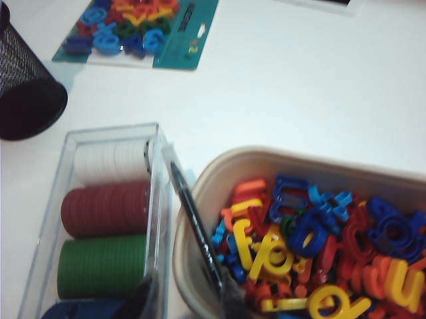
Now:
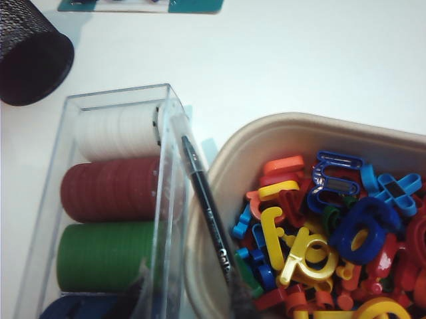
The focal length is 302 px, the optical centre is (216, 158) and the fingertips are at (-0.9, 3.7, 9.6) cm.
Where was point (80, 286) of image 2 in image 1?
[78, 292]
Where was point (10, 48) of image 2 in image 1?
[9, 87]
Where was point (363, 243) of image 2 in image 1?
[310, 241]
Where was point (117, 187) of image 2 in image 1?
[113, 206]
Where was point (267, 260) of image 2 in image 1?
[239, 262]
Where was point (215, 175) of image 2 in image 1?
[197, 194]
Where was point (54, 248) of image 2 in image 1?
[51, 262]
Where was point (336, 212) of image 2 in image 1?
[291, 221]
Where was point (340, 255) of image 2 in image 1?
[295, 254]
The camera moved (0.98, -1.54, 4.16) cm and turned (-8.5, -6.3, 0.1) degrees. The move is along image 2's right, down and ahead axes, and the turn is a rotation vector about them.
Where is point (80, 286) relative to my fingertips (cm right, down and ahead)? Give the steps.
Match in image 1: (78, 292)
Lens distortion: small
Corrected for the turn = (78, 292) rotated by (8.5, 6.3, -0.1) degrees = (122, 237)
Disparity in y = 237 - 286 = -49 px
Pixels from centre = 237 - 158 = 79 px
Depth = (focal length * move down - pixels from centre * move ahead) / disparity = (302 * (-1.54) - 79 * 4.16) / (-49) = (-465.08 - 328.64) / (-49) = -793.72 / (-49) = 16.2 cm
Right of the camera = (x - centre x) * depth / focal length = (80 - 216) * 16.2 / 302 = -7.3 cm
Down from the camera = (y - centre y) * depth / focal length = (286 - 158) * 16.2 / 302 = 6.9 cm
Offset = (right, down, depth) - fingertips = (-7.3, 6.9, 16.2) - (-0.9, 3.7, 9.6) = (-6.4, 3.2, 6.6) cm
Between the fingers? no
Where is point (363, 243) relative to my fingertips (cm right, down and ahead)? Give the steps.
Match in image 1: (310, 241)
Lens distortion: small
Corrected for the turn = (310, 241) rotated by (8.5, 6.3, -0.1) degrees = (345, 197)
Disparity in y = 197 - 243 = -46 px
Pixels from centre = 197 - 158 = 39 px
Depth = (focal length * move down - pixels from centre * move ahead) / disparity = (302 * (-1.54) - 39 * 4.16) / (-46) = (-465.08 - 162.24) / (-46) = -627.32 / (-46) = 13.6 cm
Right of the camera = (x - centre x) * depth / focal length = (363 - 216) * 13.6 / 302 = 6.6 cm
Down from the camera = (y - centre y) * depth / focal length = (243 - 158) * 13.6 / 302 = 3.8 cm
Offset = (right, down, depth) - fingertips = (6.6, 3.8, 13.6) - (-0.9, 3.7, 9.6) = (7.5, 0.1, 4.0) cm
Between the fingers? no
